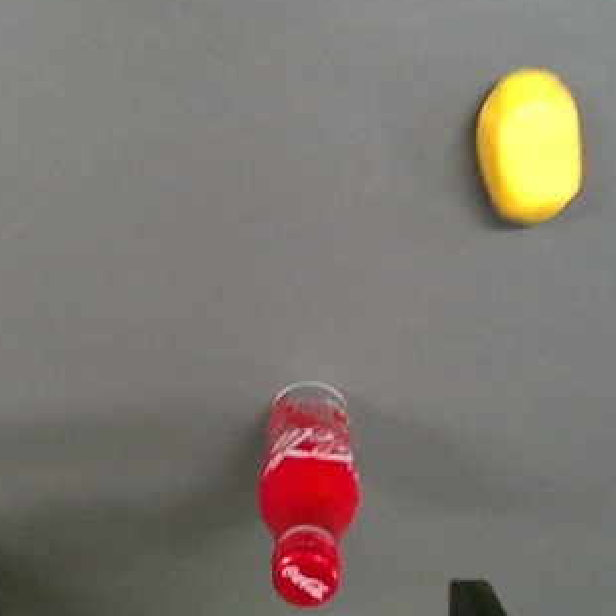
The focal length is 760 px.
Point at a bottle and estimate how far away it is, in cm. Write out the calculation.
Pixel: (308, 482)
Edges: (259, 495), (358, 495)
Span in pixels = 358 - 259 = 99 px
Actual span ~ 4.8 cm
Depth = focal length * actual span / span in pixels = 760 * 4.8 / 99 = 36.8 cm
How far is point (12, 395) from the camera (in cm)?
49.5
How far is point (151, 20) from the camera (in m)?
0.44
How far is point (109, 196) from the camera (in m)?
0.46
